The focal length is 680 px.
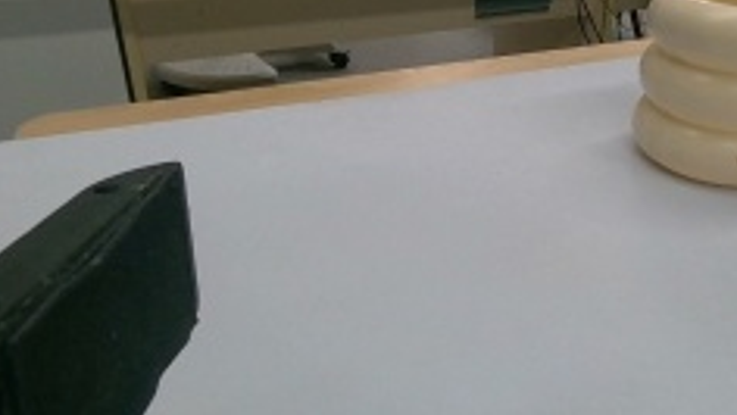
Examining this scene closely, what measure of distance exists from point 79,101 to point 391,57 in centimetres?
103.0

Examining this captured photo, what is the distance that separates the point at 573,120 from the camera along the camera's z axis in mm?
446

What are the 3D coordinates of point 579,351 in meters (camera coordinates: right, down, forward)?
(0.081, 0.055, 0.259)

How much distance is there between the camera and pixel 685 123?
352 millimetres

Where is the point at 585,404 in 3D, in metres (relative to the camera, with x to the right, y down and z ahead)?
(0.076, 0.069, 0.238)

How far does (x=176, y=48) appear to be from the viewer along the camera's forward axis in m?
1.48

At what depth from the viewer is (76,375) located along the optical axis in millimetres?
72

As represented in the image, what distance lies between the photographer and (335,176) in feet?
1.27

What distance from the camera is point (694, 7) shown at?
1.069 ft

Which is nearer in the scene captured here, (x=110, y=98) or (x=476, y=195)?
(x=476, y=195)

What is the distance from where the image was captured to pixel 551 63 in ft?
1.93

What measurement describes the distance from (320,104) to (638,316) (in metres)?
0.28

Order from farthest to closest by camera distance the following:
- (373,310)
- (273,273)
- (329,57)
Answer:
1. (329,57)
2. (273,273)
3. (373,310)

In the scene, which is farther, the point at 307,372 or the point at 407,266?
the point at 407,266

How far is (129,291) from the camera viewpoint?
81mm

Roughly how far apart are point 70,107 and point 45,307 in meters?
1.50

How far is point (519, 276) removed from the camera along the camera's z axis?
0.989 feet

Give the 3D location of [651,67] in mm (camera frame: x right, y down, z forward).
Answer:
(158, -78, 360)

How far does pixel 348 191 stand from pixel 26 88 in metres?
1.24

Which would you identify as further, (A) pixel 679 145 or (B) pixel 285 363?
(A) pixel 679 145

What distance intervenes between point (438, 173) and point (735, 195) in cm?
16.4

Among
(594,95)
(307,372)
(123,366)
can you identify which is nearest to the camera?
(123,366)

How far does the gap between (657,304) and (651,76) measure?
14.4 cm
